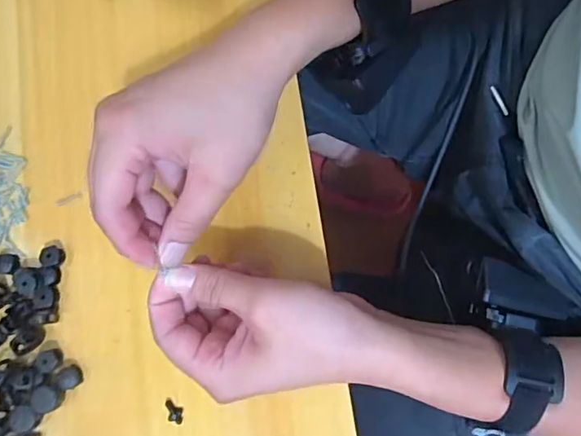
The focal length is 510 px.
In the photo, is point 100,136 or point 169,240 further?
point 169,240

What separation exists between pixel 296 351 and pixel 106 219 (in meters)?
0.12

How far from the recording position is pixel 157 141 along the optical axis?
0.25 metres

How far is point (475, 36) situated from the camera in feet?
1.30

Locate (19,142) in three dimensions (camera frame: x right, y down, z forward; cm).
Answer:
(-18.9, -5.5, 37.5)

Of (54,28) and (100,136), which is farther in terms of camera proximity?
(54,28)

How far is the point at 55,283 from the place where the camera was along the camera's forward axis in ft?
1.16

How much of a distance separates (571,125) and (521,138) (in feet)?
0.23

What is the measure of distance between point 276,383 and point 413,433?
137 mm

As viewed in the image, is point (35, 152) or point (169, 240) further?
point (35, 152)

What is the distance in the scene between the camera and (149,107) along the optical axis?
0.24 metres

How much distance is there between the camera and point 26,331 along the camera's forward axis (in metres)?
0.34

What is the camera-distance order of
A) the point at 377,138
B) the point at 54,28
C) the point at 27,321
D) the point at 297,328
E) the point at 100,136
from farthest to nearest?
the point at 377,138 > the point at 54,28 > the point at 27,321 > the point at 297,328 > the point at 100,136

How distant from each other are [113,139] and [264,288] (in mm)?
106

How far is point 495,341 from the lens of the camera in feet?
1.01

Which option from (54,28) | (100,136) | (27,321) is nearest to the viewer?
(100,136)

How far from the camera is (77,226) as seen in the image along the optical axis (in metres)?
0.36

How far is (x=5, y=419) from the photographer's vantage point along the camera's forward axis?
0.34 metres

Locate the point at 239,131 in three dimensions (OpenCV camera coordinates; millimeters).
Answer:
(-25, -44, 258)

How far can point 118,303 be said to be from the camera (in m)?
0.35

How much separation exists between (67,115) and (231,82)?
0.18m

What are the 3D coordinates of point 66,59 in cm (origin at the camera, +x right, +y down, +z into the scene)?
(-16.2, -11.7, 38.0)

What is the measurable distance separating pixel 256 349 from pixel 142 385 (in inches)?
4.35
